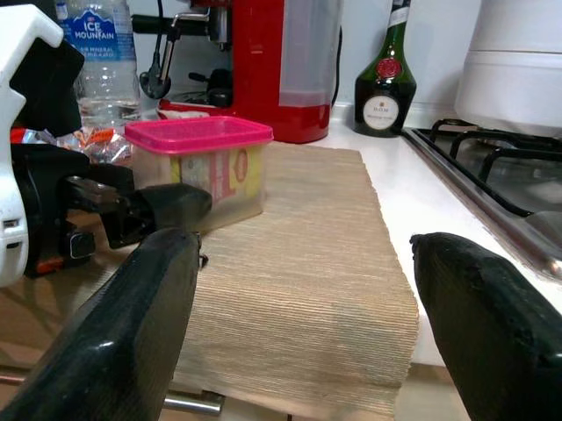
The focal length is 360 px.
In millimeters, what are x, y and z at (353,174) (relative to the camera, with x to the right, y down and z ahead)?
(81, -37, 391)

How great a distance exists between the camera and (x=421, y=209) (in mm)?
315

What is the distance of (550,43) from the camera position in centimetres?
41.4

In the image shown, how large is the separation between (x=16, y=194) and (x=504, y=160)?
483 mm

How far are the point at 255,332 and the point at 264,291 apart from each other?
0.073ft

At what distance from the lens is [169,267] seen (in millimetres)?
73

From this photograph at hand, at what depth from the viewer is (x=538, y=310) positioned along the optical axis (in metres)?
0.06

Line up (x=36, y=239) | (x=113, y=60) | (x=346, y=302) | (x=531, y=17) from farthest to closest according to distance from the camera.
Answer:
(x=531, y=17) > (x=113, y=60) > (x=346, y=302) > (x=36, y=239)

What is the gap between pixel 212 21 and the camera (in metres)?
0.53

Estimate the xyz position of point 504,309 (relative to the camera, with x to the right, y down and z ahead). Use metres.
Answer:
(0.040, 0.018, 0.063)

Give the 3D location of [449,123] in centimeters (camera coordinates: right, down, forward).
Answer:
(26.1, -13.0, 54.4)

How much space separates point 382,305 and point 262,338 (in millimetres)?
66

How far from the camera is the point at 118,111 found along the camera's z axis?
0.35m

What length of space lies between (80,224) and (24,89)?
77 millimetres

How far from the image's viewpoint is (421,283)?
99 millimetres

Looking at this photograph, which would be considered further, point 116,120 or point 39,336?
point 116,120

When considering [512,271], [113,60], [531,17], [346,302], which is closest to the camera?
[512,271]

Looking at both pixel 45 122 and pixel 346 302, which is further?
pixel 346 302

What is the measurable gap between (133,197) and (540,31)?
494mm

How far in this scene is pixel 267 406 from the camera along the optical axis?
0.21 meters

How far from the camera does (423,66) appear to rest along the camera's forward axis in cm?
64.8

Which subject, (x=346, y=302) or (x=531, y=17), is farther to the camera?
(x=531, y=17)

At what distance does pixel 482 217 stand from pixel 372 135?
324 millimetres
